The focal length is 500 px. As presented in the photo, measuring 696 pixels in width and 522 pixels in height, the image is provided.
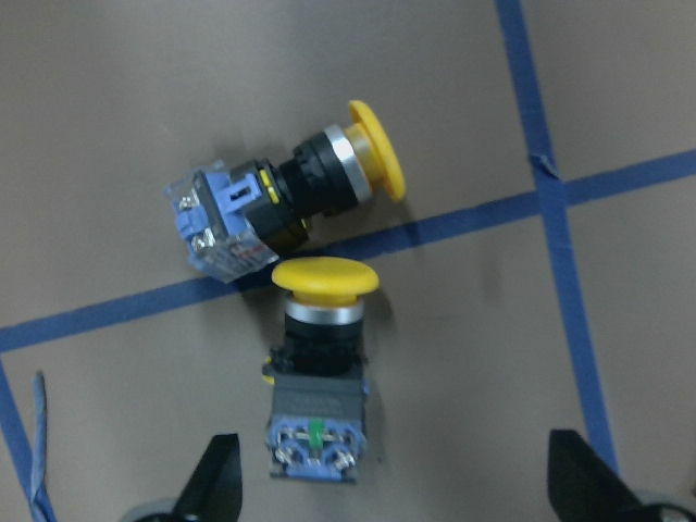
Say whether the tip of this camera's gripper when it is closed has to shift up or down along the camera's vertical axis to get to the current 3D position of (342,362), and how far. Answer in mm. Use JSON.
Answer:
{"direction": "up", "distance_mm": 21}

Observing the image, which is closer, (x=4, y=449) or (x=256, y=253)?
(x=256, y=253)

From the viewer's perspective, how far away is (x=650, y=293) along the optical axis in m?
0.208

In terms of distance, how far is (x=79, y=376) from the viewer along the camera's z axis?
21.1 centimetres

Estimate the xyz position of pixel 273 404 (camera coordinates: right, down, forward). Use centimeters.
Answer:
(-2.8, 5.1, 18.3)

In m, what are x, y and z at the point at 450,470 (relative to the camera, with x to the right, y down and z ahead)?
(0.043, 0.089, 0.216)

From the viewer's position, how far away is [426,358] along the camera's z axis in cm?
21.1

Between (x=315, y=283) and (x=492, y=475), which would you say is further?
(x=492, y=475)

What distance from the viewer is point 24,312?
208 millimetres

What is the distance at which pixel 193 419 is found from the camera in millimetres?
214

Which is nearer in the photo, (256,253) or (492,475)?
(256,253)

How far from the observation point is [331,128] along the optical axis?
17.3 cm

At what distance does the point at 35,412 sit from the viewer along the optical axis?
0.213 metres

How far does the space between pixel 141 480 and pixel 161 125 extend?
15.0cm

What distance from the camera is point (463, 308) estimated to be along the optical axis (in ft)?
0.684

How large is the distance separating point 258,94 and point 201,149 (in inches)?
1.24

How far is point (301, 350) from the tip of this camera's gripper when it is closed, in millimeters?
44

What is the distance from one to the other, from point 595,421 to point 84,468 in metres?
0.219

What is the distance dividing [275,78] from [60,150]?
9.1 centimetres

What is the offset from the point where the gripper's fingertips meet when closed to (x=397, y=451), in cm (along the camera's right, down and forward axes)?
(0.7, 2.3, 5.6)

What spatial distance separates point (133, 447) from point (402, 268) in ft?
0.452

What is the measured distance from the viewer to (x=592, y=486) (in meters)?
0.118

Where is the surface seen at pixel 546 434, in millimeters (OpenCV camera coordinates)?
(83, 73, 215)

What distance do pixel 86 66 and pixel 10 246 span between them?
0.079 m

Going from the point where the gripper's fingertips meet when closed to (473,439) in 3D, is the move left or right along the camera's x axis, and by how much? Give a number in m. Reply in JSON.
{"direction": "right", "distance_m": 0.040}
